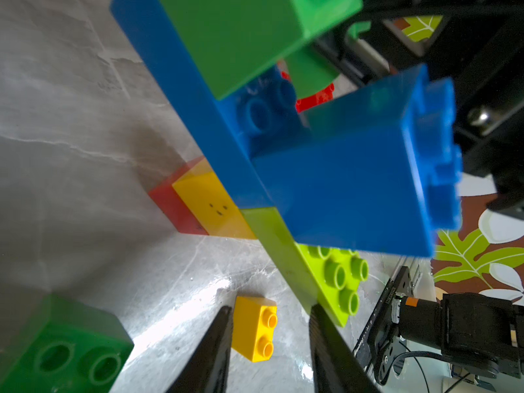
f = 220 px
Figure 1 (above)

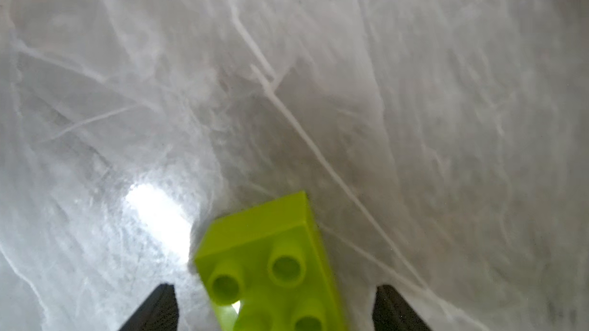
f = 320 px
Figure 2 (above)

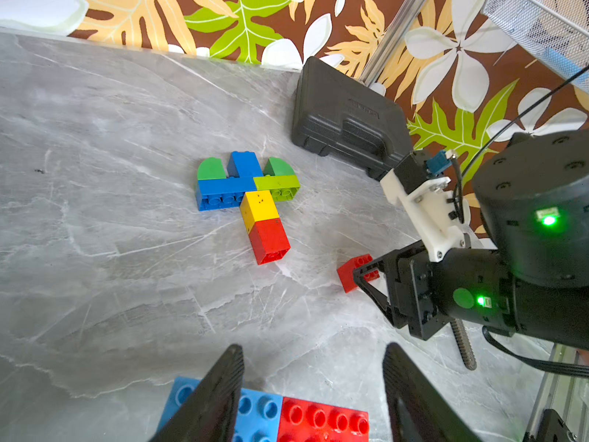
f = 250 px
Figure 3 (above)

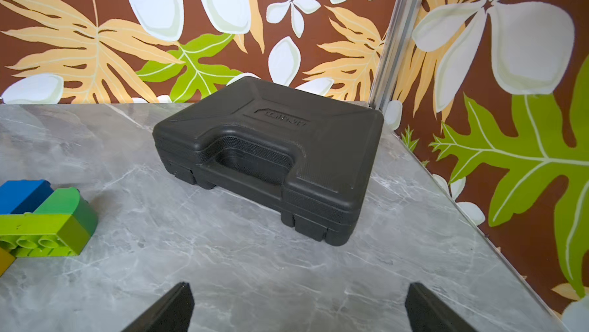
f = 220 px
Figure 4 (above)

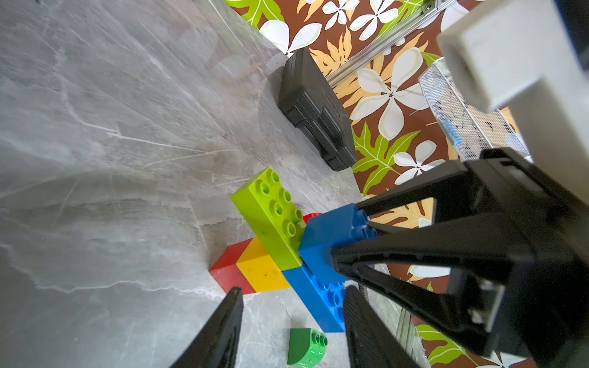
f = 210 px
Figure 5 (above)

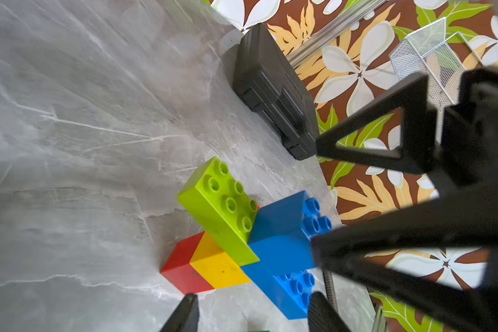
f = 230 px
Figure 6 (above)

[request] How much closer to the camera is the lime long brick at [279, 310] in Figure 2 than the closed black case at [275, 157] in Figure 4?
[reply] 14.9 centimeters
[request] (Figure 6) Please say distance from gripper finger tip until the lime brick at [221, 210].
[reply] 5.7 centimeters
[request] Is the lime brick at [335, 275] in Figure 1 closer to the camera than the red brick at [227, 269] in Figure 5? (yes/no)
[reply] Yes
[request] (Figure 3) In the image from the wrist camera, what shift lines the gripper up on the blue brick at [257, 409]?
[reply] Left by 3.3 centimeters, down by 6.8 centimeters
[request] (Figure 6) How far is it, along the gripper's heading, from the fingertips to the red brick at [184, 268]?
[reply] 6.8 centimeters
